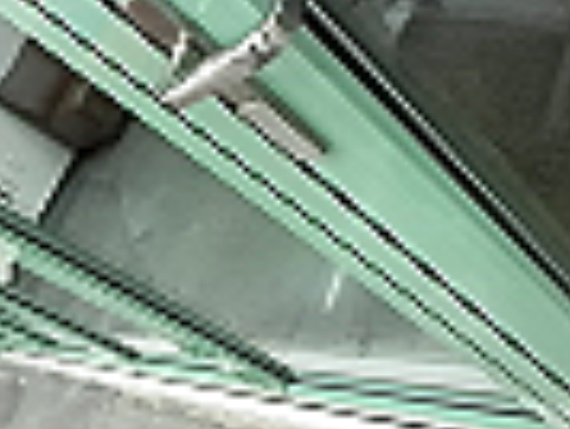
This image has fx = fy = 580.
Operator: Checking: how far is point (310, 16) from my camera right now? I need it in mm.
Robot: 415 millimetres.
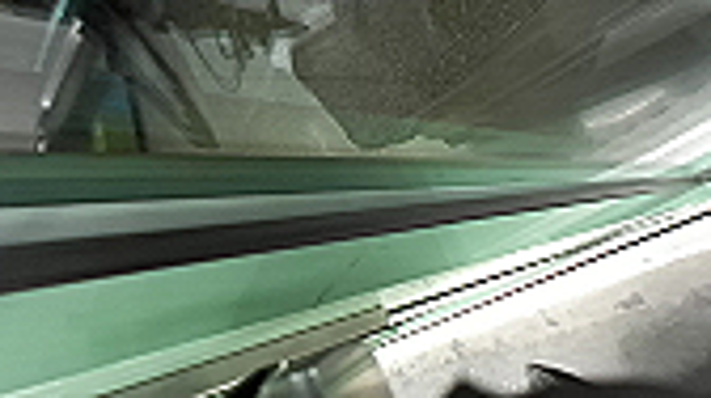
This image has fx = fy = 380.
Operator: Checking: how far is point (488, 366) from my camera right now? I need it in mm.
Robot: 1159 millimetres.
